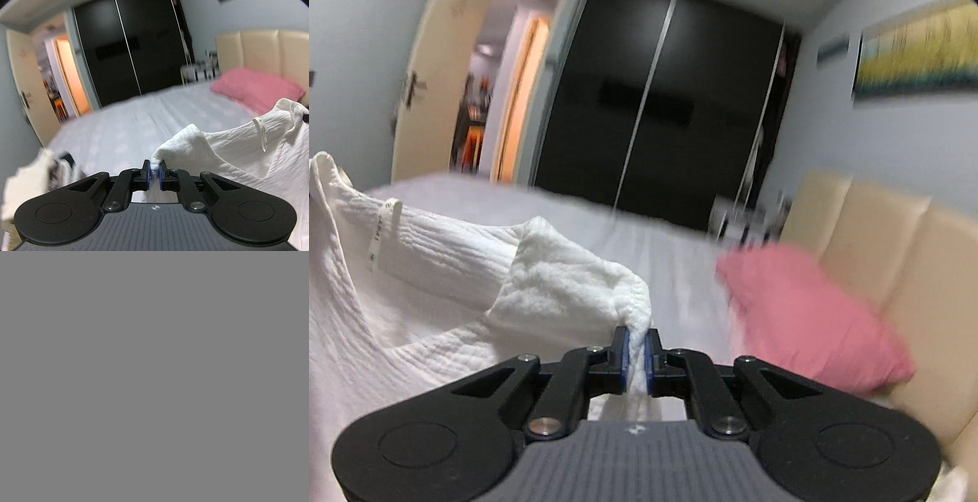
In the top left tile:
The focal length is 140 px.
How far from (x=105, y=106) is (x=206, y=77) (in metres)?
1.748

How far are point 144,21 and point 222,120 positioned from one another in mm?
2175

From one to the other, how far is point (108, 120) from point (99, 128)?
4.66 inches

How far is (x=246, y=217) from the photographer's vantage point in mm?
43

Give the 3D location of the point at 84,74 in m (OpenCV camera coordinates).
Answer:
(-1.208, -0.890, 2.073)

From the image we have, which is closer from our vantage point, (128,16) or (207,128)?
(207,128)

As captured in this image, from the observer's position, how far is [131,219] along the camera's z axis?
0.050 m

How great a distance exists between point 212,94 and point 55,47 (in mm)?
3931

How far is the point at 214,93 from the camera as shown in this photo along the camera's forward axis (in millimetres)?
1147

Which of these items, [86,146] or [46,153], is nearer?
[46,153]

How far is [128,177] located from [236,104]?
1.021m

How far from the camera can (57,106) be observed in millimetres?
3432

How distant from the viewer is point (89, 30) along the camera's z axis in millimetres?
1798

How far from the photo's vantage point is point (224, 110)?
867 mm

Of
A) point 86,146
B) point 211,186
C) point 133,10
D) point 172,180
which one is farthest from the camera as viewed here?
point 133,10

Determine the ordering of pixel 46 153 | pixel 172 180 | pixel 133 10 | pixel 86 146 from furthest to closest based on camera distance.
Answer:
pixel 133 10 → pixel 86 146 → pixel 46 153 → pixel 172 180

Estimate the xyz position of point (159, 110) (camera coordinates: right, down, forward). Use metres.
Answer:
(0.018, -0.126, 1.065)

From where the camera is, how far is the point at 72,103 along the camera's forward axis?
3.367 meters

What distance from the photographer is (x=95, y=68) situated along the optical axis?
2.115 meters

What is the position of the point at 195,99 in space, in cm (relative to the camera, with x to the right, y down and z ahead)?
(31.5, -22.5, 112.0)

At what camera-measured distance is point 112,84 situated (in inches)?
90.56

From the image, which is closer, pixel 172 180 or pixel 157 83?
pixel 172 180

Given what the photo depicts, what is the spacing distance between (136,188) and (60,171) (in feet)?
1.631
